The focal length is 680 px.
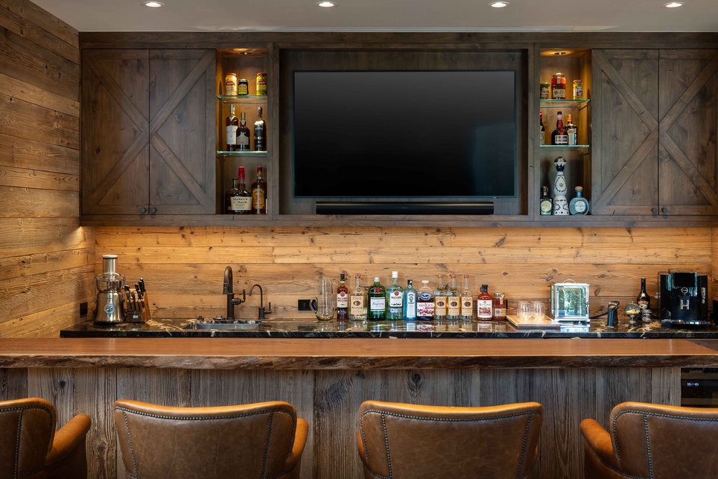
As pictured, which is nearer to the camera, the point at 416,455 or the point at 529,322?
the point at 416,455

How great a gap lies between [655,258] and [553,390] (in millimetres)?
2279

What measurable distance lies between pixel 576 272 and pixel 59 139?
3179 millimetres

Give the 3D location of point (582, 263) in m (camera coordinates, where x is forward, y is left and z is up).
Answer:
(4.29, -1.45, -0.16)

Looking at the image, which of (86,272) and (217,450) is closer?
(217,450)

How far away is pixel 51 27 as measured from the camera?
3.73m

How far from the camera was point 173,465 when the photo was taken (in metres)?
1.88

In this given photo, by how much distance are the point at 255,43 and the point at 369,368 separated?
8.13 feet

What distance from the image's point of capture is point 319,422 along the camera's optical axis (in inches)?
95.7

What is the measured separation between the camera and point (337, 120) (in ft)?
13.5

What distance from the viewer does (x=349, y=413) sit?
2.42 metres

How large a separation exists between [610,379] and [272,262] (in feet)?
8.23

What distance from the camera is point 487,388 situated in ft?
7.84

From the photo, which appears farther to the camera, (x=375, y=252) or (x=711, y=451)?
(x=375, y=252)

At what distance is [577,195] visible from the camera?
160 inches

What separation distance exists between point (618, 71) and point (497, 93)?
731 mm

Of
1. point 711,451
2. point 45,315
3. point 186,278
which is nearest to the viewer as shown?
point 711,451

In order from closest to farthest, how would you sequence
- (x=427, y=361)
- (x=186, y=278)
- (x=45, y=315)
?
(x=427, y=361) → (x=45, y=315) → (x=186, y=278)

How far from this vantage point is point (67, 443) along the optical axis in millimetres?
2129

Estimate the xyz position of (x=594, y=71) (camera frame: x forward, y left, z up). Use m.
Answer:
(3.95, -1.41, 1.01)

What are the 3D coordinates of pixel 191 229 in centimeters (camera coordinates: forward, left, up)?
(441, 107, 7)

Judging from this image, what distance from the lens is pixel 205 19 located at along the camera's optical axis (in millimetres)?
3773

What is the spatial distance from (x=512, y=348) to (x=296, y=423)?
2.58 ft
